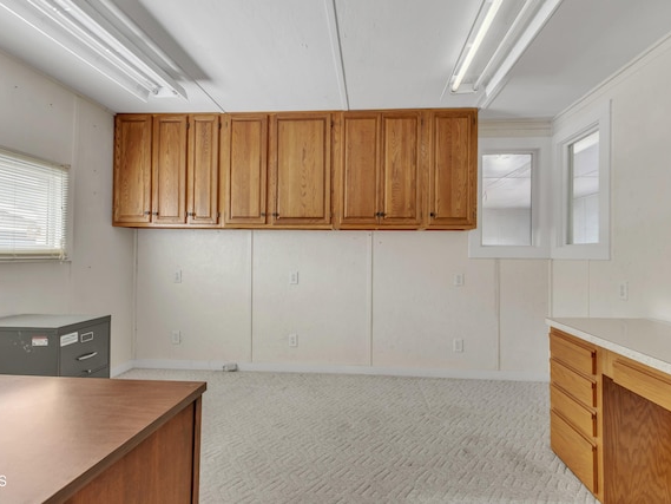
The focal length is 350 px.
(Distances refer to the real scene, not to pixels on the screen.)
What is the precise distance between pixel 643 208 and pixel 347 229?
2182 mm

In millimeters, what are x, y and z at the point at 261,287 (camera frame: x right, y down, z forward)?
(-771, 370, 3629)

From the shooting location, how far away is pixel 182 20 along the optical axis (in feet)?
6.68

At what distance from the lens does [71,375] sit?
2.07 metres

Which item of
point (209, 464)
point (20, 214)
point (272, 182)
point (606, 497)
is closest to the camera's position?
point (606, 497)

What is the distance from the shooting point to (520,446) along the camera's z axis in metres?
2.20

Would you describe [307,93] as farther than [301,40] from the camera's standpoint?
Yes

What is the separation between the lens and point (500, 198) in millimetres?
3383

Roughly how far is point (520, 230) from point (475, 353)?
1.33 metres

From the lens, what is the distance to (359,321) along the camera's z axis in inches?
139

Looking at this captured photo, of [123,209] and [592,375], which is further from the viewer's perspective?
[123,209]

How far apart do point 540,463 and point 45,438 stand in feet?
7.90

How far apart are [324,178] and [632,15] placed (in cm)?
230

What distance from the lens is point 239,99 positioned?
3.05 meters

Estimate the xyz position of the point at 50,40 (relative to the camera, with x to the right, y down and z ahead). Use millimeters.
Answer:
(-1801, -1334, 2238)

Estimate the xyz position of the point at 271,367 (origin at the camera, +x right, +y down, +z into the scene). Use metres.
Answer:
(-0.65, 1.19, 3.59)

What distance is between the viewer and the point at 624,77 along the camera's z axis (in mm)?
2335

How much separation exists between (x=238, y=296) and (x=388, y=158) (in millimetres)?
2064

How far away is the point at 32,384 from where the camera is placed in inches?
46.6

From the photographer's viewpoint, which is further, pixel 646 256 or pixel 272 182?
pixel 272 182

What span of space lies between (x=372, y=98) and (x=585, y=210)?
209cm

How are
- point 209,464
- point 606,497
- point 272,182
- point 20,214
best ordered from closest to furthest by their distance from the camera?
point 606,497, point 209,464, point 20,214, point 272,182

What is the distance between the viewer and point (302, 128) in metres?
3.26
